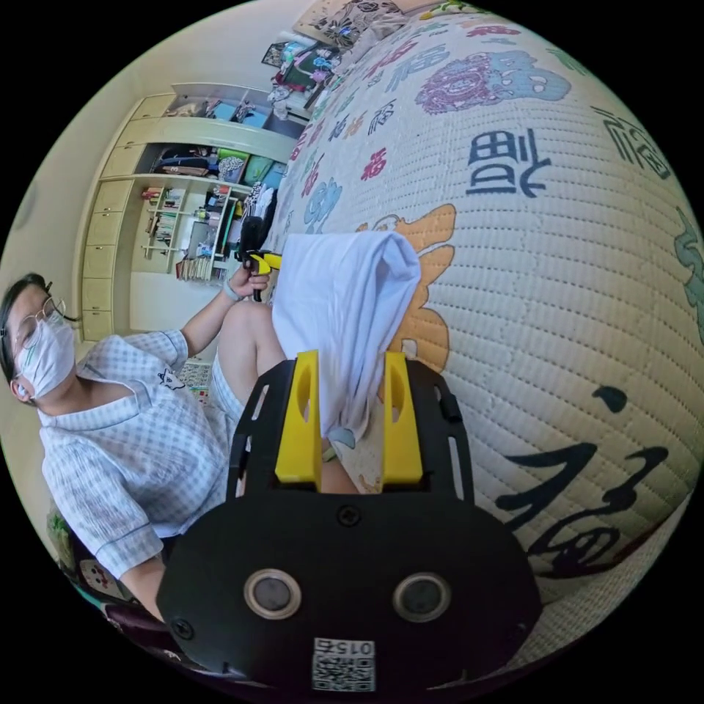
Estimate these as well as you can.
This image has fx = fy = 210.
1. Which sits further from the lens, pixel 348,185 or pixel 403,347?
Pixel 348,185
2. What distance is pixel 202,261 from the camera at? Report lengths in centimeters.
Around 175.1 centimetres
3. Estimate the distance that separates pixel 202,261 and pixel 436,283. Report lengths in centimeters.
Around 256.9 centimetres
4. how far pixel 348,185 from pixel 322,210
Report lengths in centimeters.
Around 7.5 centimetres
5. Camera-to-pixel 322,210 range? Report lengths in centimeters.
Around 27.8 centimetres
